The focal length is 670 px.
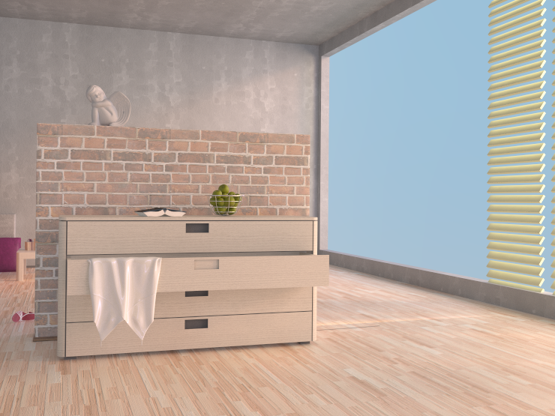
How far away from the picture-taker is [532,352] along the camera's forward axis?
3.06 meters

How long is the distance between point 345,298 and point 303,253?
1.55 m

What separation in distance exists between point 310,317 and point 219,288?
0.57 m

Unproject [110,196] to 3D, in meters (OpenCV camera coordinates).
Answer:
(-0.83, -0.06, 3.34)

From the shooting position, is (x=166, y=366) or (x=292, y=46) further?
(x=292, y=46)

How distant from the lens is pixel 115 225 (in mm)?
2905

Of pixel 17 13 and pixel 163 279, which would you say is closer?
pixel 163 279

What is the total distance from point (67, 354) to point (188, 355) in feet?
1.67

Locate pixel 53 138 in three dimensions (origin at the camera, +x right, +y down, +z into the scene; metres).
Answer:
(-1.09, -0.34, 3.25)

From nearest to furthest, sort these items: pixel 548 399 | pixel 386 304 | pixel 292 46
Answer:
pixel 548 399, pixel 386 304, pixel 292 46

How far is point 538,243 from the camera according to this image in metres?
4.08

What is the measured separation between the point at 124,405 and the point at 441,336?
1.80 meters

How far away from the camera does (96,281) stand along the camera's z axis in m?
2.66

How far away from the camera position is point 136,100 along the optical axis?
22.8 ft

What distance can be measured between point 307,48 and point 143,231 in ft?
16.6

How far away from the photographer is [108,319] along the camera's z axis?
8.81ft

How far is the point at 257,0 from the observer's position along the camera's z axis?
5.88 meters

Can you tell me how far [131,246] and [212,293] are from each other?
16.6 inches

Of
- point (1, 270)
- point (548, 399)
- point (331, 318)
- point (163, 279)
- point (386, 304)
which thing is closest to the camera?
point (548, 399)

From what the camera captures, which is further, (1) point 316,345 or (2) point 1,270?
(2) point 1,270

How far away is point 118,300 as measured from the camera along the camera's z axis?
2.68 metres

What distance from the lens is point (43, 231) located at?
3.25 metres

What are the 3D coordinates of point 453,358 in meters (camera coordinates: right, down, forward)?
(0.78, 0.67, 2.94)
